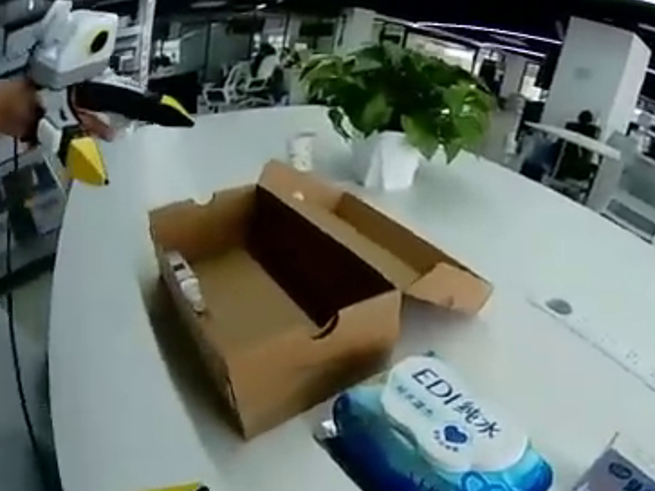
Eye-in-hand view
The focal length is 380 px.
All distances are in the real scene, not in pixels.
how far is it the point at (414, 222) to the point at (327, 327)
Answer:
The distance is about 41 cm.
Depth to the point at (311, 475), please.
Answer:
Somewhere near 24 cm.
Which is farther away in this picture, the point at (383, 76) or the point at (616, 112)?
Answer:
The point at (616, 112) is further away.
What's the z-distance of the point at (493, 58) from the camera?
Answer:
About 545 cm.
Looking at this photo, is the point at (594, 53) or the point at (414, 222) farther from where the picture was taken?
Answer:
The point at (594, 53), by depth.
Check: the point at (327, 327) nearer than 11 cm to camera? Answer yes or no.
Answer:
No
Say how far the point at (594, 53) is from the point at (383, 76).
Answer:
Estimated: 528 cm.
